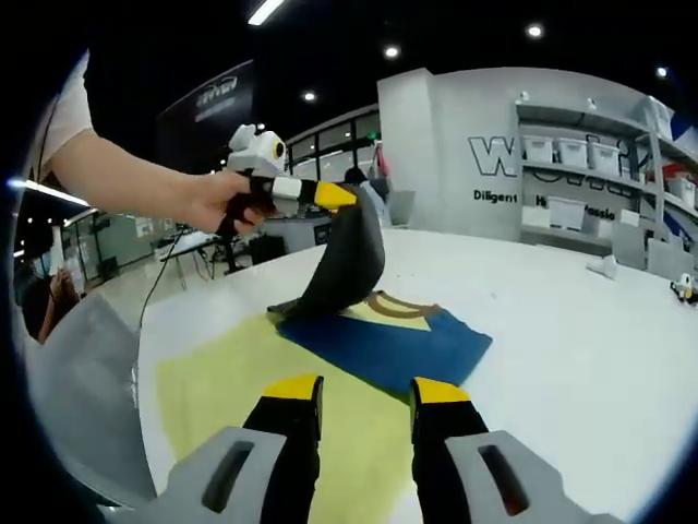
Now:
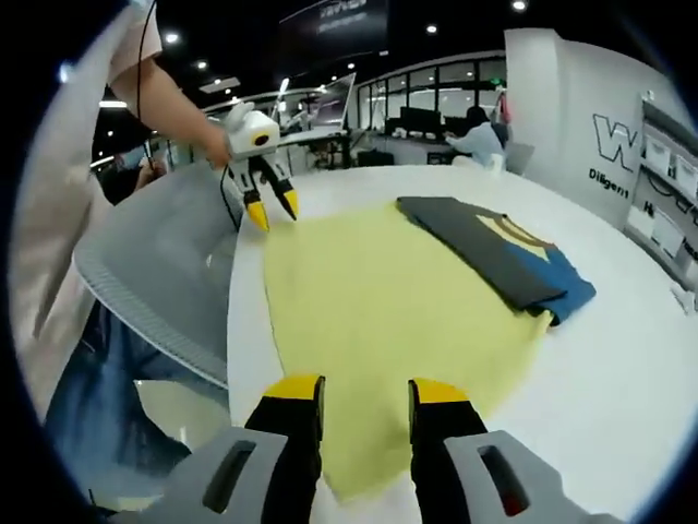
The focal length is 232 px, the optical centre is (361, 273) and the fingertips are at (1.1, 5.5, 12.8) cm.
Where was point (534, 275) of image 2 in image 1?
[425, 346]
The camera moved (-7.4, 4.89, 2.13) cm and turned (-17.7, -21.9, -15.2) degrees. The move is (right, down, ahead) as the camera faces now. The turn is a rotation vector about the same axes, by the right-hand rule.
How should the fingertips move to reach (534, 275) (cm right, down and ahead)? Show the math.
In image 1: (425, 346)
Lens distortion: too large to triangulate
Depth by eye ≈ 23.9 cm
Right of the camera ≈ 22.4 cm
Down from the camera ≈ 0.2 cm
From the fingertips = (right, down, depth) − fingertips = (22.4, 0.2, 23.9) − (1.1, 5.5, 12.8) = (21.3, -5.3, 11.1) cm
Is that point where the fingertips would close? no
